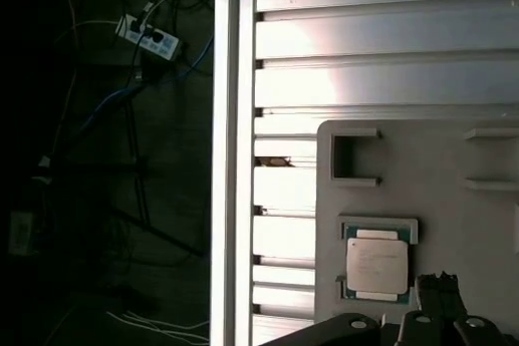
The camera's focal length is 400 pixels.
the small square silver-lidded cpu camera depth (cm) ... 27.2
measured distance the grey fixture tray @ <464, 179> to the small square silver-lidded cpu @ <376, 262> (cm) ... 8.3
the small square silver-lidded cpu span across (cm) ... 4.2
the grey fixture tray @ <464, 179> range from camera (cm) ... 27.5
